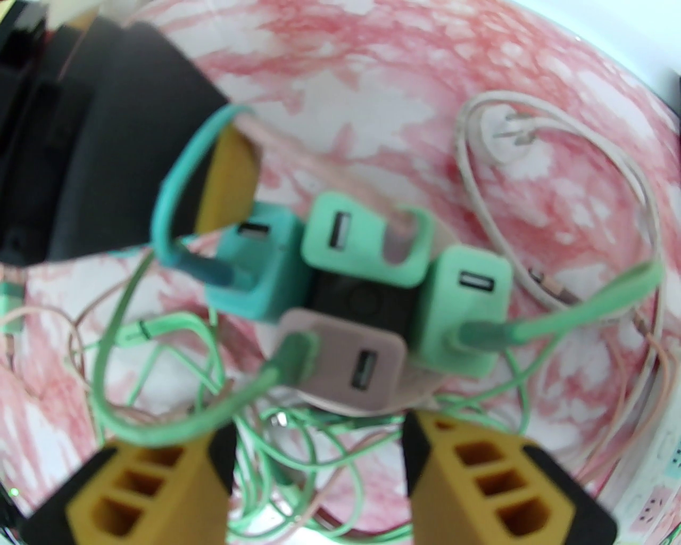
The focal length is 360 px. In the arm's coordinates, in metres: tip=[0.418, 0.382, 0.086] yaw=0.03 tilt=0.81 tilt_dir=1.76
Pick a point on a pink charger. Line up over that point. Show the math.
Pink charger: pixel (346, 362)
Spot straight below the gripper: (350, 407)
Gap right in the picture ≈ 0.006 m
Gap up in the picture ≈ 0.022 m
Picture right, in the arm's axes = (cos(yaw), sin(yaw)) = (cos(0.03), sin(0.03)) = (1.000, 0.030)
Picture up, in the arm's axes = (-sin(yaw), cos(yaw)) = (-0.030, 1.000)
Move = gap right · picture right + gap up · picture up = 0.006 · (1.000, 0.030) + 0.022 · (-0.030, 1.000) = (0.005, 0.022) m
Target = tip + move = (0.418, 0.382) + (0.005, 0.022) = (0.423, 0.404) m
Length of the move = √(0.005² + 0.022²) = 0.023 m
Already lined up (within 0.02 m)? 0.023 ≥ 0.02, so no
